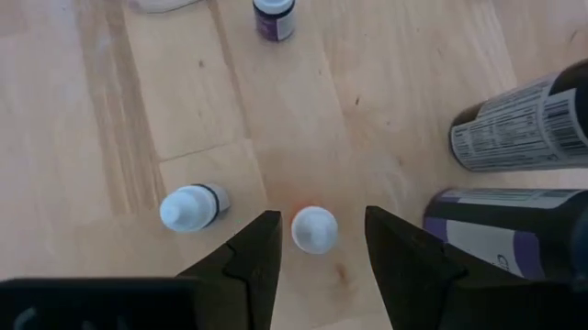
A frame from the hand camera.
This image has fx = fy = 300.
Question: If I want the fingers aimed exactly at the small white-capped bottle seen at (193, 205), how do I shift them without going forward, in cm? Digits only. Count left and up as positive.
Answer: [5, 0]

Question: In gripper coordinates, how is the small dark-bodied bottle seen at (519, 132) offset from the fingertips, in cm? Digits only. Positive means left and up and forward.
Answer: [-7, 3, 1]

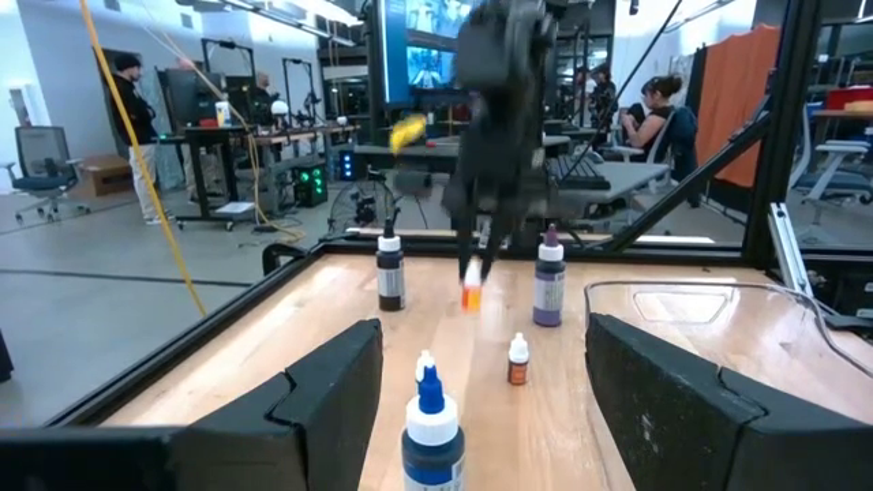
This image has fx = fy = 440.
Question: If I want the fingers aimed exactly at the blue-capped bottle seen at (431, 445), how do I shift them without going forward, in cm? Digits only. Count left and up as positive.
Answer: [1, -12]

